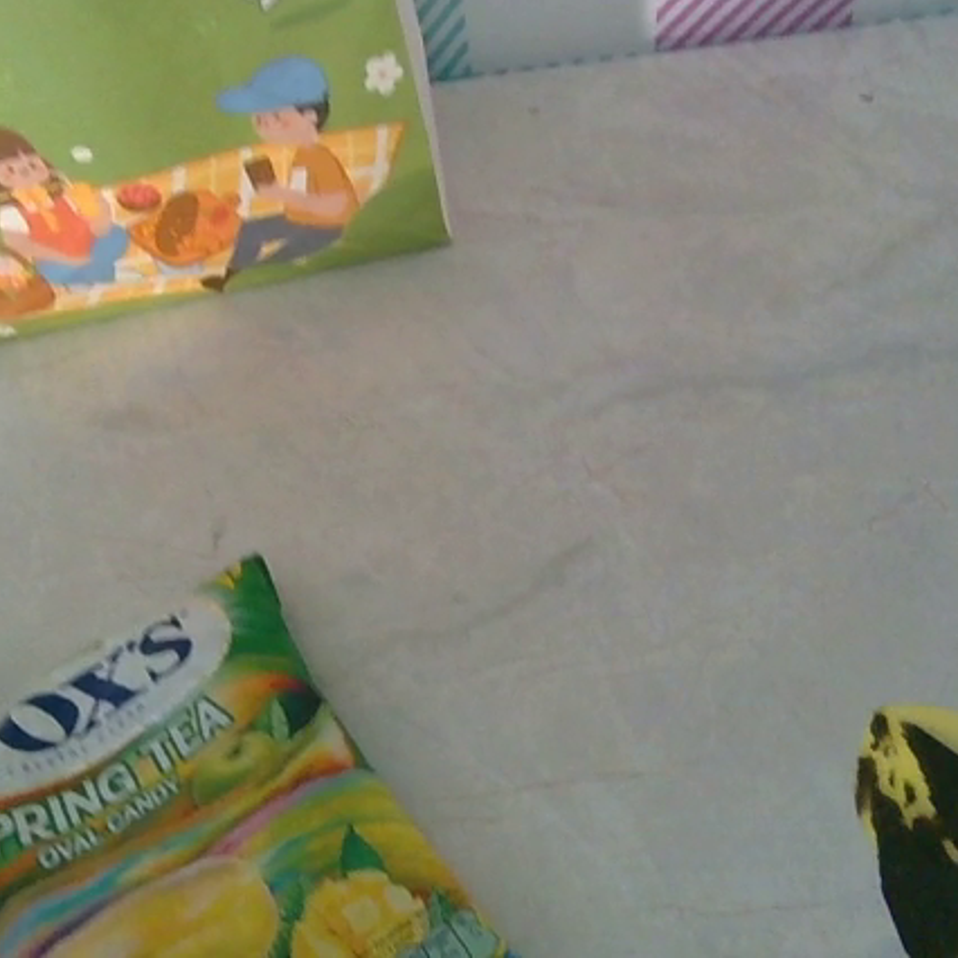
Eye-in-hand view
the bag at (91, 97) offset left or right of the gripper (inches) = 4 to the left
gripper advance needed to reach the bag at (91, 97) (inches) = 9
